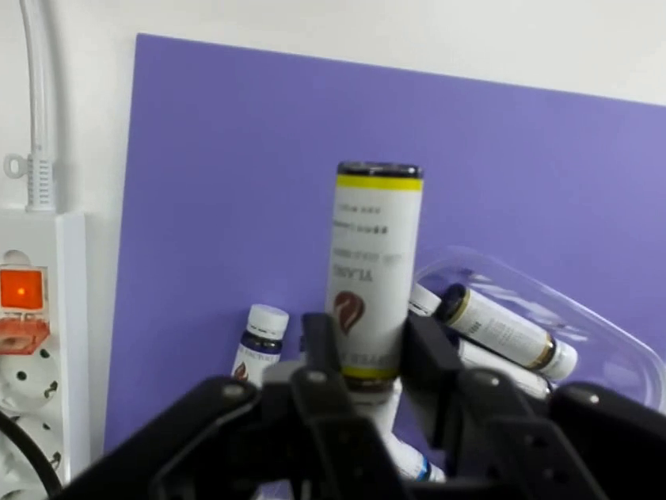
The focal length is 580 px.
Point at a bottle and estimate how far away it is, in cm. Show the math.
Pixel: (377, 253)
Edge pixels: (355, 389), (381, 163)
Size in pixels = sqrt((381 - 355)**2 + (389 - 163)**2) = 227 px
Actual size ~ 6.3 cm
Distance = focal length * actual size / size in pixels = 580 * 6.3 / 227 = 16.1 cm
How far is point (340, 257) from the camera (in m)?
0.16
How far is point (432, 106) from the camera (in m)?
0.32
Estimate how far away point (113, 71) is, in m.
0.31
